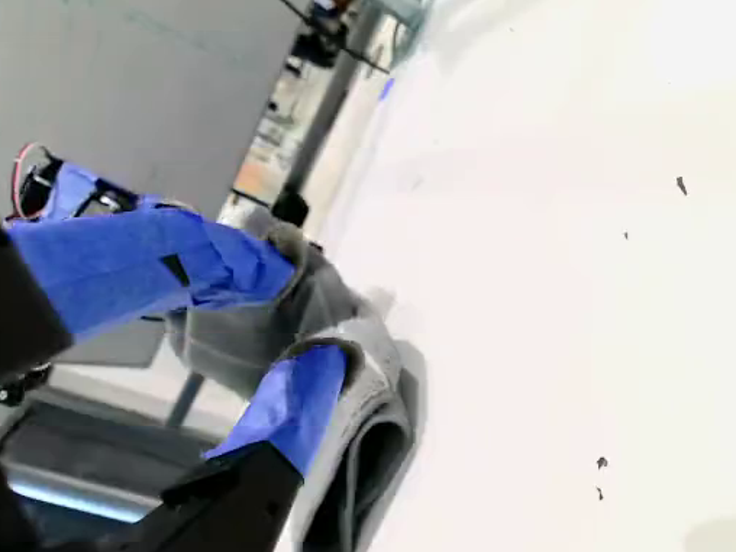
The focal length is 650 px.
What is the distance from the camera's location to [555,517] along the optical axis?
0.184m

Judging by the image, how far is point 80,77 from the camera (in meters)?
1.125

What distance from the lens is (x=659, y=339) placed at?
17.3 cm

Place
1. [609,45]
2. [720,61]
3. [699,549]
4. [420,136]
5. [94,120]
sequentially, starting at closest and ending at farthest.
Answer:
1. [699,549]
2. [720,61]
3. [609,45]
4. [420,136]
5. [94,120]

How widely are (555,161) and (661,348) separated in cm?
10.8

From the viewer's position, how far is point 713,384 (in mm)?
153

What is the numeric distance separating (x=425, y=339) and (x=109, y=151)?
1019 millimetres

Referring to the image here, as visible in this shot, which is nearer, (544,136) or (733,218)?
(733,218)

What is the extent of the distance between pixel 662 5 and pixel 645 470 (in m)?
0.158

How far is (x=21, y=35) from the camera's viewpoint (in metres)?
1.088

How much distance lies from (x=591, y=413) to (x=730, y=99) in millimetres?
95

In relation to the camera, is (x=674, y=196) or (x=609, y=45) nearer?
(x=674, y=196)

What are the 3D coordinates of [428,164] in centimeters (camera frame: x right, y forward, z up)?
(3.8, 41.0, 7.0)

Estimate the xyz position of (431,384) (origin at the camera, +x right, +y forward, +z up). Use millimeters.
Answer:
(28, 286, -48)

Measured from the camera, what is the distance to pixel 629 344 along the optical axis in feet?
0.599

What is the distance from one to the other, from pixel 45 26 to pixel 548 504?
1162 mm

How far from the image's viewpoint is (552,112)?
0.276 meters

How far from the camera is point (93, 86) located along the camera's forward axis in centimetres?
113.3

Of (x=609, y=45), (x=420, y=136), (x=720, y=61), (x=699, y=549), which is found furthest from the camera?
(x=420, y=136)

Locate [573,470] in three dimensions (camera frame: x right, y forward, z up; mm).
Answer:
(59, 185, -56)

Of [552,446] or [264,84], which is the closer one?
[552,446]

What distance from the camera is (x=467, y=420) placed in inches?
9.70

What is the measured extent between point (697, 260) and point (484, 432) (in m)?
0.098
